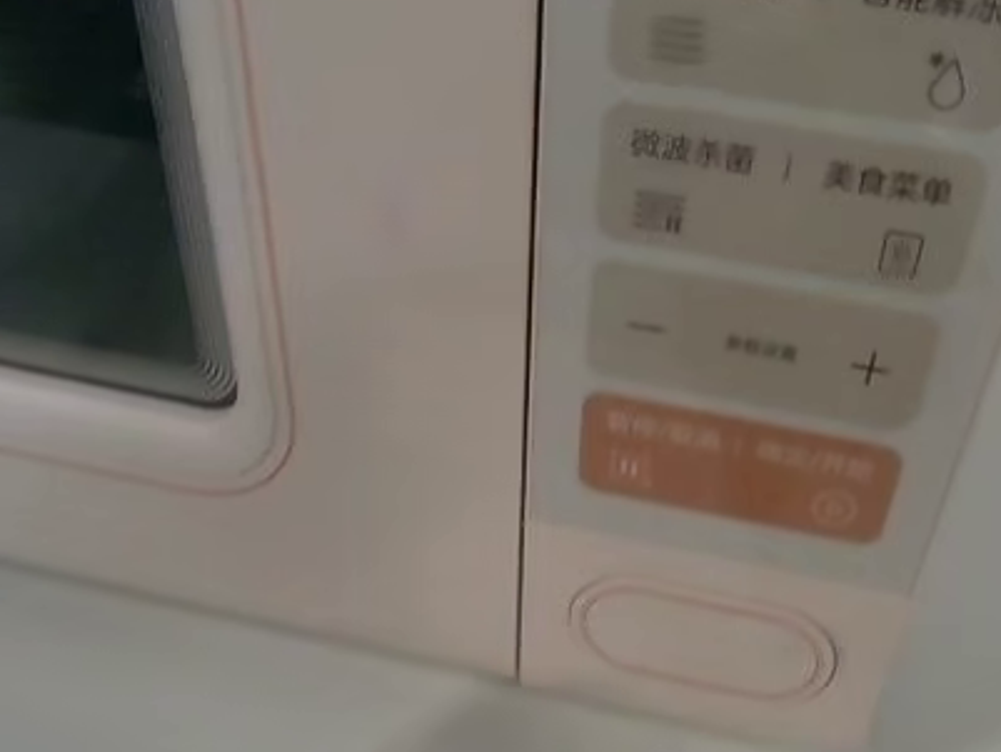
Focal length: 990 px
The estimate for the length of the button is 0.06 meters.
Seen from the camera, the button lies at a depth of 0.21 meters.
